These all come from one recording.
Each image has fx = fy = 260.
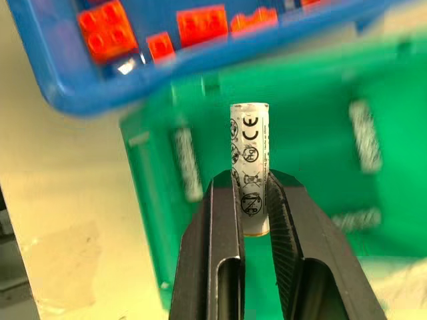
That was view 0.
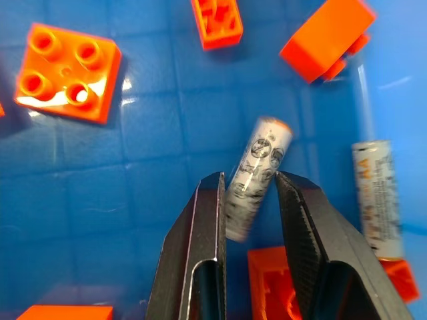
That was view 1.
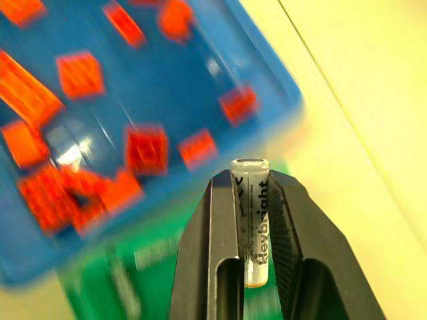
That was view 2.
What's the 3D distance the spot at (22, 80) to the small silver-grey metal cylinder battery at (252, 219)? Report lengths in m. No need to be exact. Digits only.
0.23
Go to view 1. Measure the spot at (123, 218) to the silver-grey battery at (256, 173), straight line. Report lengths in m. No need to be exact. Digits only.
0.06
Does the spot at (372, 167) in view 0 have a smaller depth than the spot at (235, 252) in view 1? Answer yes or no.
No
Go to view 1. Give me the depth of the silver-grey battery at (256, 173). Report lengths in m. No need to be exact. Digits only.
0.11
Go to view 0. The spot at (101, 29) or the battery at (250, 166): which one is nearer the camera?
battery at (250, 166)
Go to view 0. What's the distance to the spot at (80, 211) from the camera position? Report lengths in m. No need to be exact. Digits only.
0.18
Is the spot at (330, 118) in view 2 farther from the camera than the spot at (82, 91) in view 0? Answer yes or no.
Yes
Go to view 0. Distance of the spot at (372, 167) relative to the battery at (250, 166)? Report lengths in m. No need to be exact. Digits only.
0.13
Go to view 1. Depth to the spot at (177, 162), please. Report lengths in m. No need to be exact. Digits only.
0.11
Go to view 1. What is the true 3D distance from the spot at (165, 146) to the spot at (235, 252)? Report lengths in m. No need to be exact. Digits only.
0.05
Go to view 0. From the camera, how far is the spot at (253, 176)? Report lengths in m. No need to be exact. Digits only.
0.09
